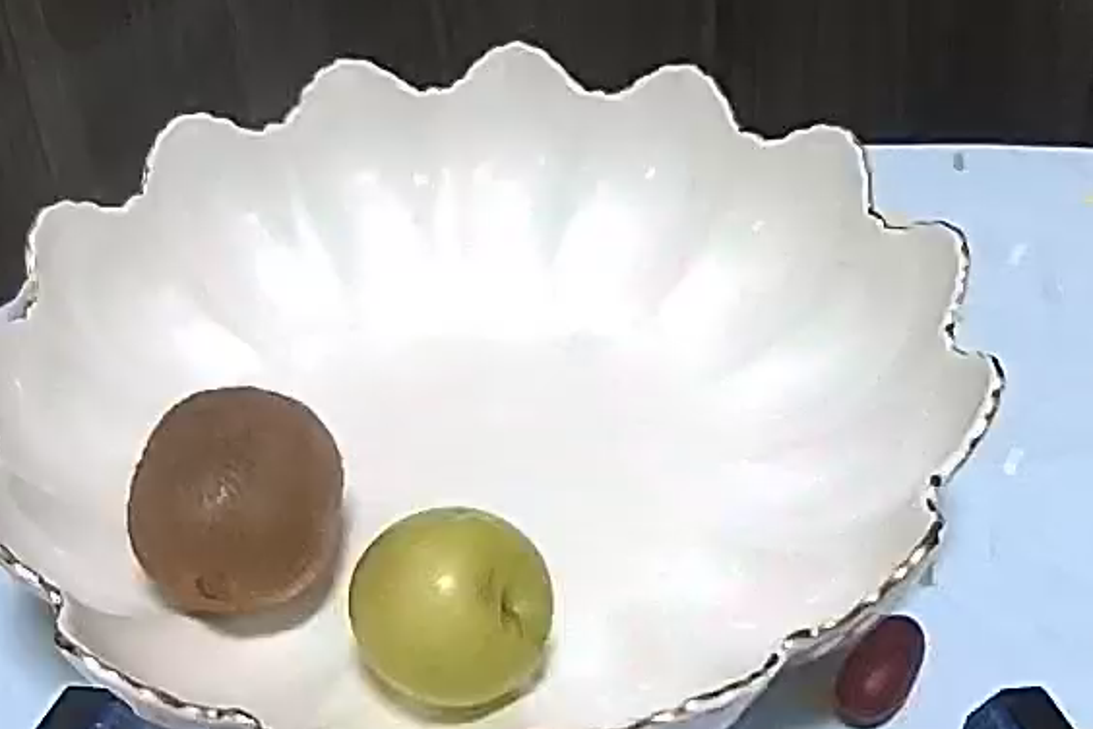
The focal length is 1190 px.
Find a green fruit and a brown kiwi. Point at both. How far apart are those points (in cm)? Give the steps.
Green fruit: pixel (452, 600), depth: about 26.2 cm
Brown kiwi: pixel (237, 475), depth: about 28.6 cm
Difference in the image plane: about 6.1 cm
Depth difference = 28.6 - 26.2 = 2.4 cm
Distance = sqrt(difference in the image plane^2 + depth difference^2) = sqrt(6.1^2 + 2.4^2) = 6.6 cm
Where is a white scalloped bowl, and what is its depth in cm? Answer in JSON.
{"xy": [657, 336], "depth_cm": 39.8}
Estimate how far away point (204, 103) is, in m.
0.55
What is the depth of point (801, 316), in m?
0.37
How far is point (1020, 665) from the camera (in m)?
0.30
